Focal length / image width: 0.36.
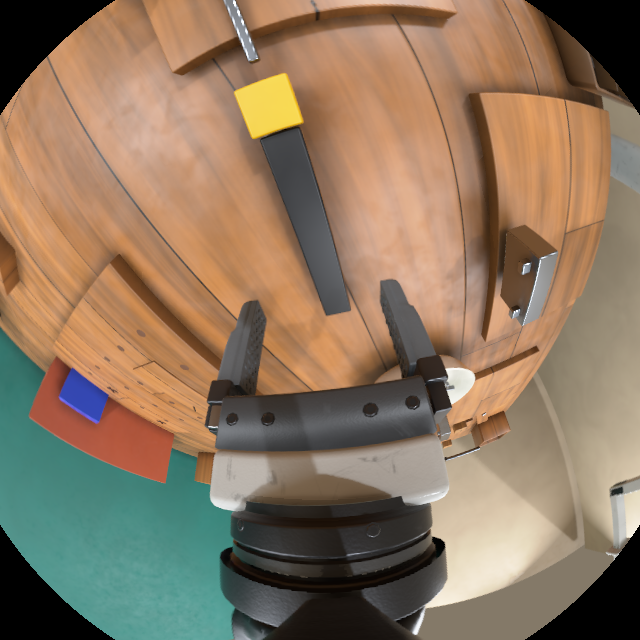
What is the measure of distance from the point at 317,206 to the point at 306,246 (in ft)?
0.12

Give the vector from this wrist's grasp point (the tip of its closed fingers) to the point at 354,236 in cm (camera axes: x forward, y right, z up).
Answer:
(7.1, 3.2, 6.6)

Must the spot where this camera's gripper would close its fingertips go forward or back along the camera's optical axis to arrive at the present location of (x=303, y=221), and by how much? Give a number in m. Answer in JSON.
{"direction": "forward", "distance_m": 0.032}

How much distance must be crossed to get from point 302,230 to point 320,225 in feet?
0.05

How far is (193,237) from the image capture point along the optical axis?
0.19 m

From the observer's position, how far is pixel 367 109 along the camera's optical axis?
0.12m

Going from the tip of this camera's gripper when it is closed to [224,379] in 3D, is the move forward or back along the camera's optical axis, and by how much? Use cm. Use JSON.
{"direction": "back", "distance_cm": 3.9}

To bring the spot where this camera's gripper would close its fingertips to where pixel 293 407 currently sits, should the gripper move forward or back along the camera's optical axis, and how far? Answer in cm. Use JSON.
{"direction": "back", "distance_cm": 6.3}

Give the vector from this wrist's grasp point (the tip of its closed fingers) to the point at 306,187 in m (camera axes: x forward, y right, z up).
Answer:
(0.012, -0.009, 0.081)

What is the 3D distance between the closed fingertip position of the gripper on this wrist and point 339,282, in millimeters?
84

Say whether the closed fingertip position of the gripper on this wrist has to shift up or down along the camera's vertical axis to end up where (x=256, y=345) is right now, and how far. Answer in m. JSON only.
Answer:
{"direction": "down", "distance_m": 0.024}

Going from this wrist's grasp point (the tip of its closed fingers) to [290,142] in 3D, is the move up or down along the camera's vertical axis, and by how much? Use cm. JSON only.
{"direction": "up", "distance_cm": 10.3}

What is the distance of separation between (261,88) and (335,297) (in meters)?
0.19

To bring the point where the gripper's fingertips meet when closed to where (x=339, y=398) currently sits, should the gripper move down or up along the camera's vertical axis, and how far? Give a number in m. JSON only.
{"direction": "down", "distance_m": 0.035}

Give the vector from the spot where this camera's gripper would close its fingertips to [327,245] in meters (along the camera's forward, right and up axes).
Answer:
(0.049, 0.006, 0.049)

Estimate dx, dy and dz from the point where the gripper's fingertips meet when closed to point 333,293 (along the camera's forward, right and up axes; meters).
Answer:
(0.089, 0.013, 0.014)

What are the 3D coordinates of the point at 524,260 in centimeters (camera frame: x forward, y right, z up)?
(13.3, 17.2, 5.0)

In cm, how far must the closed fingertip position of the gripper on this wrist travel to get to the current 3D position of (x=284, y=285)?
11.8

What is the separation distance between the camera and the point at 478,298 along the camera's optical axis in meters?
0.26

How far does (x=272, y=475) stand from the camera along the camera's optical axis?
0.05 m
